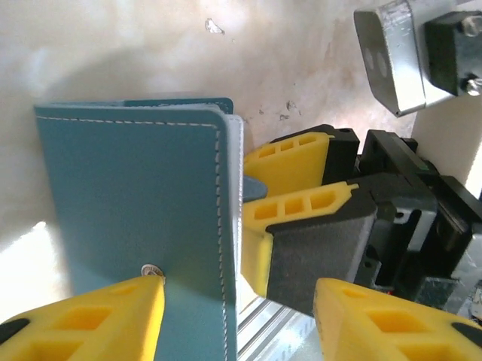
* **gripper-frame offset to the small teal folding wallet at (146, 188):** left 2.7 centimeters / up 3.3 centimeters / forward 0.7 centimeters
